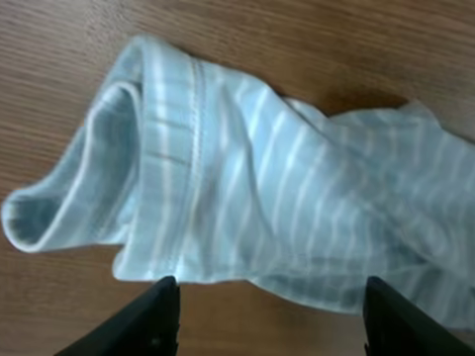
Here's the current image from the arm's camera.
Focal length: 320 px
| the pale-blue garment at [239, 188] left-right offset from the fingertips | 1.4cm to the left. |
| gripper-frame vertical shift to the pale-blue garment | 1.0cm up. |
| forward distance from the jaw tips along the tool axis to the pale-blue garment | 4.7cm. |
